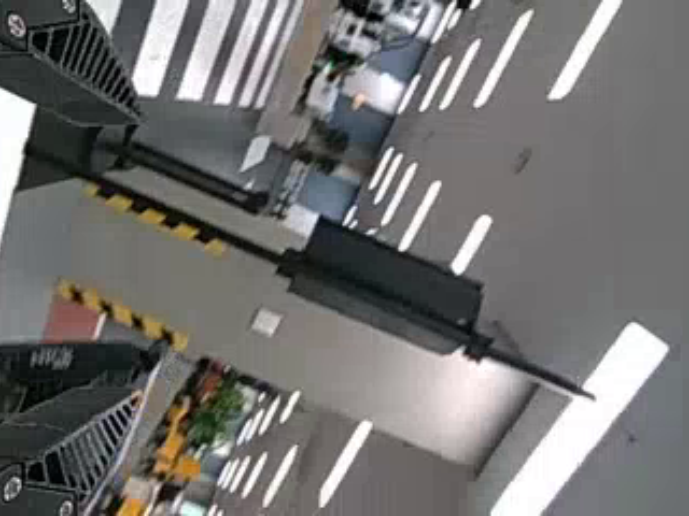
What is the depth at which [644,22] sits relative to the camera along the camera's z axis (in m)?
3.210

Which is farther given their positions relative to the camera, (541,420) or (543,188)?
(543,188)

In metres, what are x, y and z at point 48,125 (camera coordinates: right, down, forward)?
(-1.190, -0.534, 1.783)

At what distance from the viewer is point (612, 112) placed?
10.237 feet

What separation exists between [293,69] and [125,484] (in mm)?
6998

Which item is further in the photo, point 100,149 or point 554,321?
point 554,321

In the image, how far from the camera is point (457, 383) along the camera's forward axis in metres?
2.562

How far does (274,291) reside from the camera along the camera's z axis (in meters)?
2.429

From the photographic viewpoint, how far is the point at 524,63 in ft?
16.938

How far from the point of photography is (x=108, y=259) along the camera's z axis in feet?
7.787

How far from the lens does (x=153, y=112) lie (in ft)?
8.937

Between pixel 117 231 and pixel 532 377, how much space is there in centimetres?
203.4

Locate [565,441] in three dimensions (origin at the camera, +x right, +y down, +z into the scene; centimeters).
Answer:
(103.2, 86.6, 225.3)

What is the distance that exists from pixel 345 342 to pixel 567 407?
112.2 centimetres

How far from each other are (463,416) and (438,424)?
14.9 cm

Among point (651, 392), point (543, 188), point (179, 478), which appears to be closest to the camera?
point (651, 392)

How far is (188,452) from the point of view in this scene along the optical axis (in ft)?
29.836

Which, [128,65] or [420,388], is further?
[420,388]

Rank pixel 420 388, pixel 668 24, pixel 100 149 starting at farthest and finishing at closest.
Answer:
pixel 668 24 → pixel 420 388 → pixel 100 149

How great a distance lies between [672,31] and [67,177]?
11.399 ft

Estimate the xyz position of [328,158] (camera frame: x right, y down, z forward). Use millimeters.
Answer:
(-431, -2564, 11909)

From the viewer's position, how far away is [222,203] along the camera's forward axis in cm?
260.5

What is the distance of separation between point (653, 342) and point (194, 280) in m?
2.134
